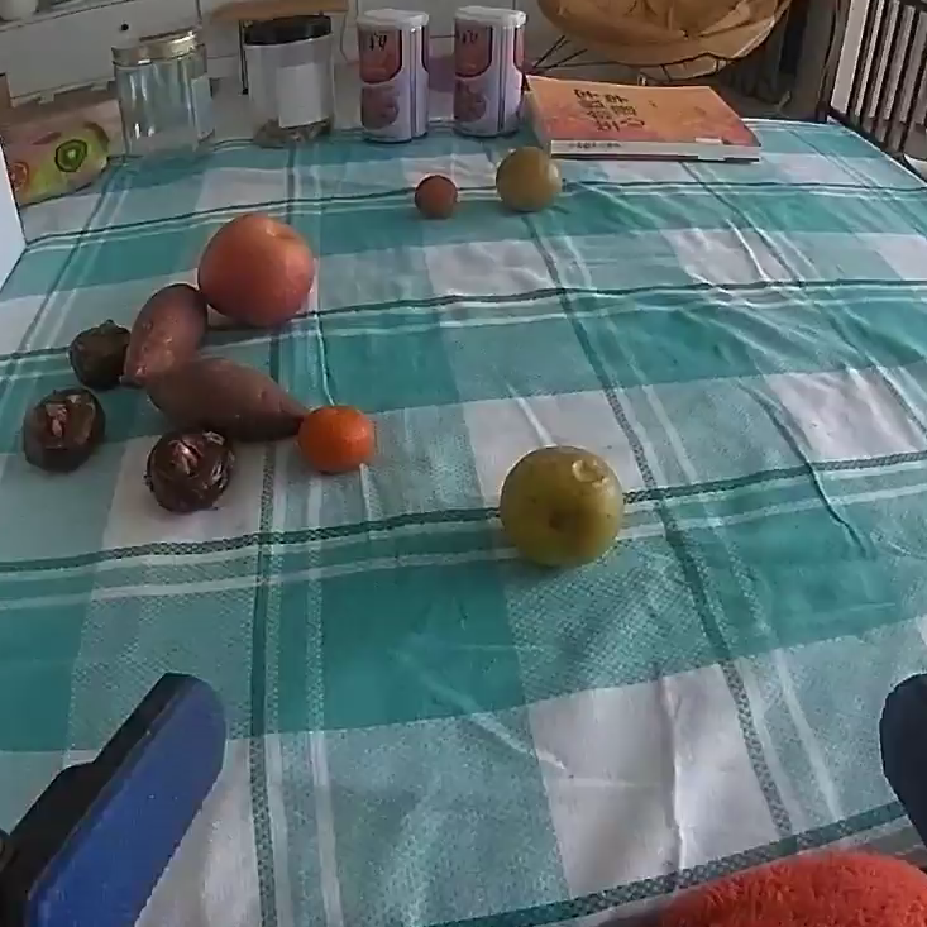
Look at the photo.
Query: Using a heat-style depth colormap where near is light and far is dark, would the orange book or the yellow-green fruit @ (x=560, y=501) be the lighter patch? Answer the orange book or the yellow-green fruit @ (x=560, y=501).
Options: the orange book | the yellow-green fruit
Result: the yellow-green fruit
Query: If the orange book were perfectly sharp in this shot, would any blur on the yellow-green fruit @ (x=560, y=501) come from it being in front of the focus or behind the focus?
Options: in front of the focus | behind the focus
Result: in front of the focus
